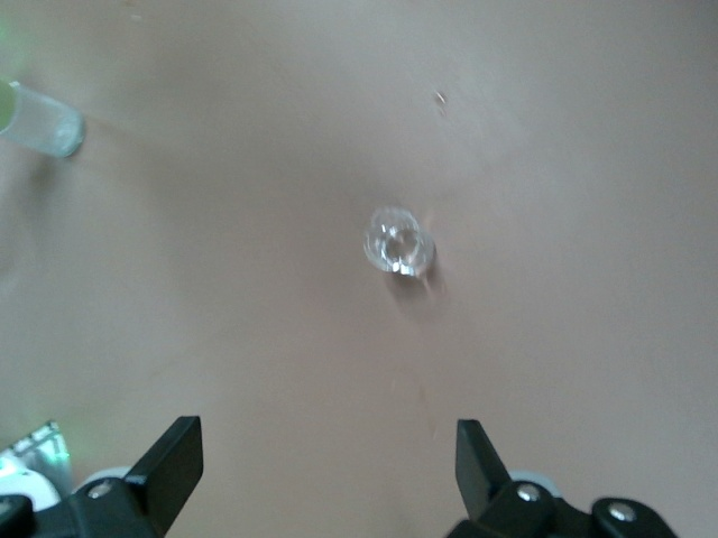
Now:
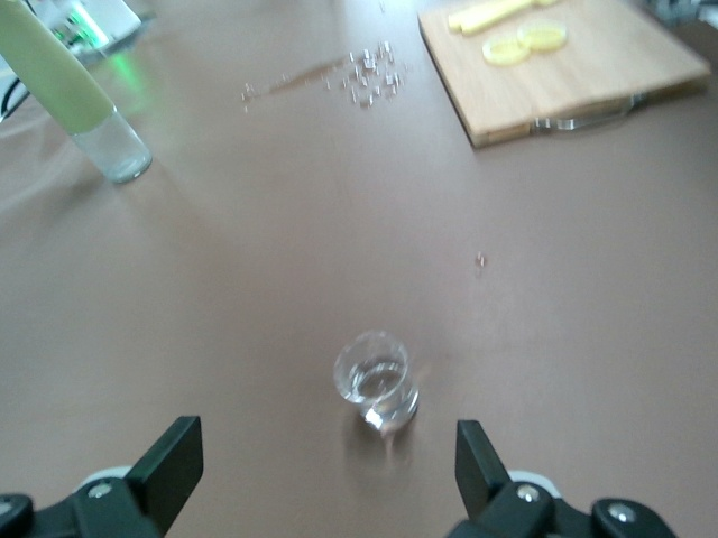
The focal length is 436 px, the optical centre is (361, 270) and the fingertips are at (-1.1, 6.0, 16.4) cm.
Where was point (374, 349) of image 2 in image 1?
[386, 220]
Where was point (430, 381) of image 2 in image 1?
[437, 222]
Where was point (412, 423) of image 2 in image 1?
[435, 260]
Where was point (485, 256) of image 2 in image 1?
[442, 92]
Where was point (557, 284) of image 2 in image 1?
[512, 94]
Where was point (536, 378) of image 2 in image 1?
[519, 187]
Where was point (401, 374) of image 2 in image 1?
[415, 230]
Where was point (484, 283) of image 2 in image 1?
[449, 118]
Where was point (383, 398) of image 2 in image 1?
[411, 258]
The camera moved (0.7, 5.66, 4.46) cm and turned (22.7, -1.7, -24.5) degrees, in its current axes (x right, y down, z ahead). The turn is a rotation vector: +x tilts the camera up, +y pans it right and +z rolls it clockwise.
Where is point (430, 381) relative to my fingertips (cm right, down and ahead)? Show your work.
In image 1: (437, 222)
Lens distortion: small
Without the rotation = (437, 222) rotated by (-22.7, 1.7, 24.5) degrees = (430, 435)
Shift in y = 435 - 381 = 54 px
Pixels from centre = 435 - 270 = 165 px
Depth = (focal length * move down - pixels from centre * move ahead) / shift = (436 * 5.66 - 165 * 4.46) / 54 = (2467.76 - 735.9) / 54 = 1731.86 / 54 = 32.1 cm
Right of the camera = (x - centre x) * depth / focal length = (430 - 361) * 32.1 / 436 = 5.1 cm
Down from the camera = (y - centre y) * depth / focal length = (381 - 270) * 32.1 / 436 = 8.2 cm
From the fingertips = (right, down, depth) - fingertips = (5.1, 8.2, 32.1) - (-1.1, 6.0, 16.4) = (6.2, 2.2, 15.7) cm
Is that point where the fingertips would close? no
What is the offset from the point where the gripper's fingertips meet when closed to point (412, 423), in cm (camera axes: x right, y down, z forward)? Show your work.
In image 1: (435, 260)
Lens distortion: small
Without the rotation = (435, 260) rotated by (-22.7, 1.7, 24.5) degrees = (413, 475)
Shift in y = 475 - 423 = 52 px
Pixels from centre = 475 - 270 = 205 px
Depth = (focal length * move down - pixels from centre * move ahead) / shift = (436 * 5.66 - 205 * 4.46) / 52 = (2467.76 - 914.3) / 52 = 1553.46 / 52 = 29.9 cm
Right of the camera = (x - centre x) * depth / focal length = (412 - 361) * 29.9 / 436 = 3.5 cm
Down from the camera = (y - centre y) * depth / focal length = (423 - 270) * 29.9 / 436 = 10.5 cm
From the fingertips = (right, down, depth) - fingertips = (3.5, 10.5, 29.9) - (-1.1, 6.0, 16.4) = (4.6, 4.5, 13.5) cm
Is that point where the fingertips would close? no
